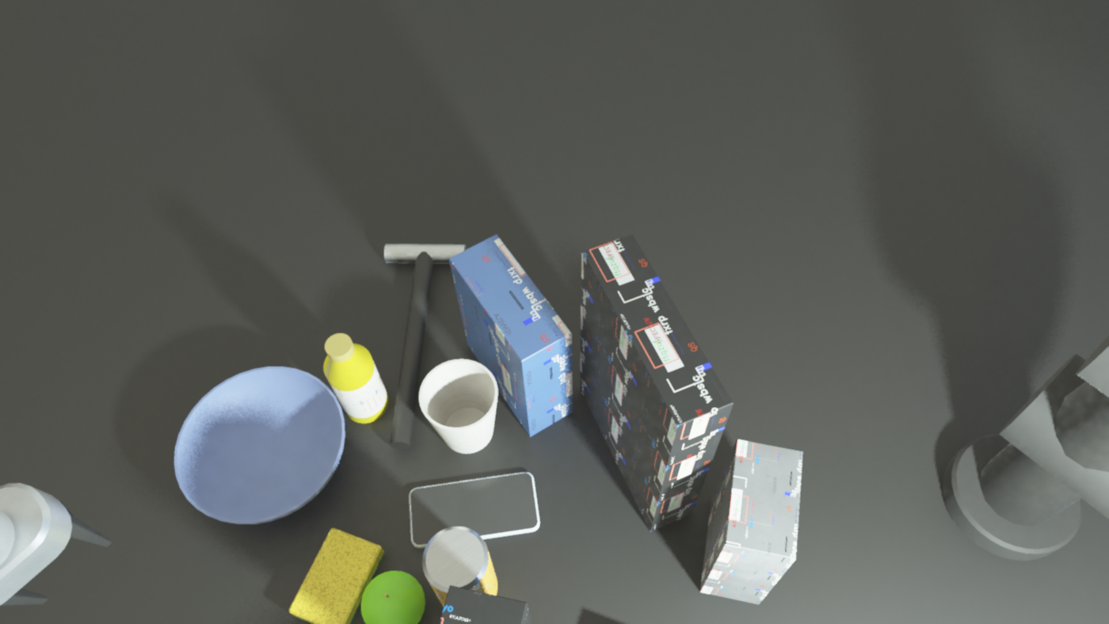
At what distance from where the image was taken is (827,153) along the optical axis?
1.257 metres

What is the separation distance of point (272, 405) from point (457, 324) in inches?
10.04

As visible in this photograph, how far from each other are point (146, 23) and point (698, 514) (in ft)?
4.073

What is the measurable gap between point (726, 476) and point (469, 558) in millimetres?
273

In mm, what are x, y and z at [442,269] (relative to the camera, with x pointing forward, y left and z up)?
(1157, 156, 59)

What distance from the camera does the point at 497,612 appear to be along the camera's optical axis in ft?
2.372

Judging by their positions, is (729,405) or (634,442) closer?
(729,405)

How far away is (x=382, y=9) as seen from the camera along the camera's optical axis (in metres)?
1.454

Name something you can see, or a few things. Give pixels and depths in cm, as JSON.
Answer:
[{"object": "cup", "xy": [460, 404], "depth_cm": 103.2}, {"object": "phone", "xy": [475, 507], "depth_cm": 96.8}]

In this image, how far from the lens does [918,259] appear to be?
3.774 feet

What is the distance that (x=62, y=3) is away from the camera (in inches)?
58.24

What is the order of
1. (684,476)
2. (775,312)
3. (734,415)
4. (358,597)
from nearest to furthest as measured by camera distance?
(684,476) → (358,597) → (734,415) → (775,312)

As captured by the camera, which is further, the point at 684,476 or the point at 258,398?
the point at 258,398

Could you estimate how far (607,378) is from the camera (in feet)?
2.916

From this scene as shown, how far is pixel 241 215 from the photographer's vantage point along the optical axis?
1.215m

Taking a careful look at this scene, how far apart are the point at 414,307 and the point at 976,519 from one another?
28.11 inches

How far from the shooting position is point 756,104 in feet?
4.308

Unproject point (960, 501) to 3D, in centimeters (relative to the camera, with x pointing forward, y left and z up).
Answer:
(93.4, -45.6, -21.3)
